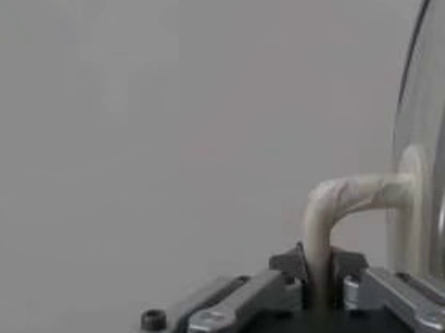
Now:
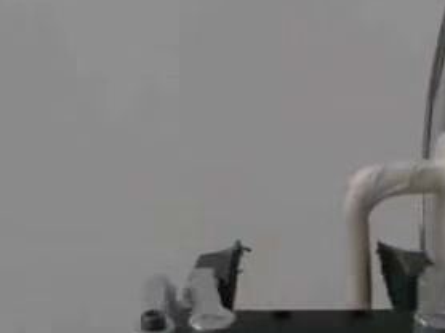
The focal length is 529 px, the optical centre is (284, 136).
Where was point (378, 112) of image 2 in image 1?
[382, 104]
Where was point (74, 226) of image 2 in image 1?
[60, 208]
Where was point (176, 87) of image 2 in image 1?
[173, 67]
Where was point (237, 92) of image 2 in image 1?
[237, 75]
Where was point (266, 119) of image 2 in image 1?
[266, 105]
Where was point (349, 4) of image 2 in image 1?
out of view
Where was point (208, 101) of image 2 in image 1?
[207, 84]
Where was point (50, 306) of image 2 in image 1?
[31, 291]
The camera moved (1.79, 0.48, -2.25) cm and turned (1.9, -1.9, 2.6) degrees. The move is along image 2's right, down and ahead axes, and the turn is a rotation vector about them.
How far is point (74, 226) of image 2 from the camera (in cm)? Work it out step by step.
Same point in image 1: (60, 208)
Lens distortion: small
Without the rotation = (60, 208) rotated by (-1.9, 1.9, -2.6) degrees = (83, 235)
Disparity in x = 83 - 74 = 9 px, too small to triangulate
Depth: about 54.7 cm
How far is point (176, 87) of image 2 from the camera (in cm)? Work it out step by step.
Same point in image 1: (173, 67)
Lens distortion: small
Without the rotation = (173, 67) rotated by (-1.9, 1.9, -2.6) degrees = (189, 90)
Disparity in x = 189 - 176 = 13 px
Pixels from centre = 189 - 284 = -95 px
Depth = (focal length * move right - pixels from centre * move ahead) / disparity = (529 * 1.79 - (-95) * (-2.25)) / 13 = (946.91 - 213.75) / 13 = 733.16 / 13 = 56.4 cm
